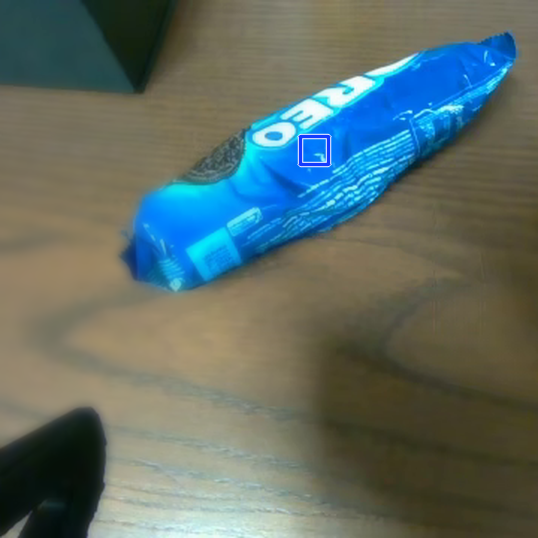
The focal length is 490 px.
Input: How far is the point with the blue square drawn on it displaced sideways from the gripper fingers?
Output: left 0.3 in
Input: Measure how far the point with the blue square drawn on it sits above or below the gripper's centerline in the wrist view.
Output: up 1.3 in
